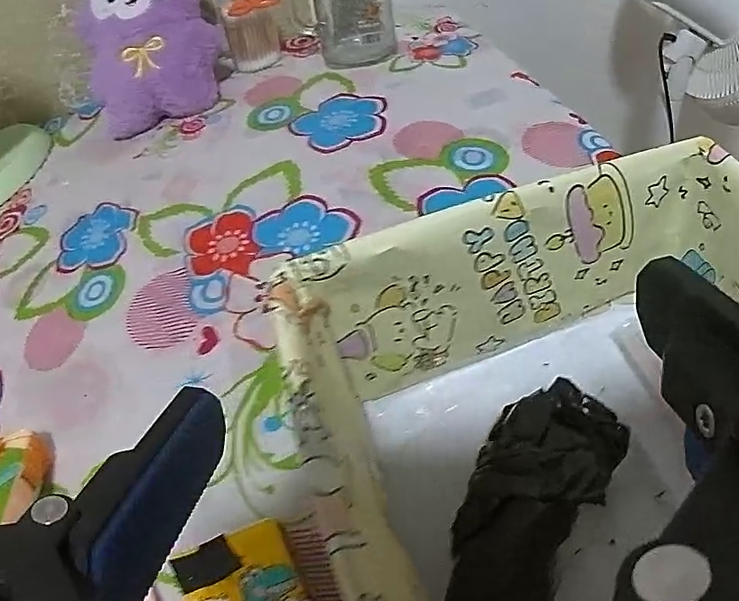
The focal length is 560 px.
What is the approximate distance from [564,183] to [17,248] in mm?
436

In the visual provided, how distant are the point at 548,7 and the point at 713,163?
23.06 inches

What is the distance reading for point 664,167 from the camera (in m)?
0.207

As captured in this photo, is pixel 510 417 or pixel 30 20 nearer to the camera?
pixel 510 417

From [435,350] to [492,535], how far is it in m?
0.083

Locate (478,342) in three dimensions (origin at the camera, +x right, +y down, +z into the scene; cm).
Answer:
(4.7, 1.9, 24.0)

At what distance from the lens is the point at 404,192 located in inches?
14.64

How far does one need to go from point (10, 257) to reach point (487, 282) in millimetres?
406

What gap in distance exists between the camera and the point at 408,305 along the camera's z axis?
0.215 meters

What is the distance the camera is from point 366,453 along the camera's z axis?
203 millimetres

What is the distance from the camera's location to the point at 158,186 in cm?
43.3

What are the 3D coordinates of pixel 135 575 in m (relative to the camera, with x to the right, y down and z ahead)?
(-0.040, 0.046, 0.080)

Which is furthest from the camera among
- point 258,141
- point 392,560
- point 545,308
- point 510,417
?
point 258,141

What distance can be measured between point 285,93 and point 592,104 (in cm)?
54.2

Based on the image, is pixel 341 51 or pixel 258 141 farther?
pixel 341 51

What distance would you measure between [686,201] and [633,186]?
3.9 centimetres

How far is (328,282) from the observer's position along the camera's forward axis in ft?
0.646

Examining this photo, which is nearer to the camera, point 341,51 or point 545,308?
point 545,308

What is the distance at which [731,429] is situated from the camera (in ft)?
0.180

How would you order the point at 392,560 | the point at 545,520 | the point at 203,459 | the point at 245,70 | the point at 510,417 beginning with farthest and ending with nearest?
the point at 245,70
the point at 510,417
the point at 545,520
the point at 392,560
the point at 203,459

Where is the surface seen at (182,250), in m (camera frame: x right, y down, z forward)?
(-0.130, -0.031, 0.369)

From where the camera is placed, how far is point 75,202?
44.0 centimetres

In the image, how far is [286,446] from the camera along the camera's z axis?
26.0 cm
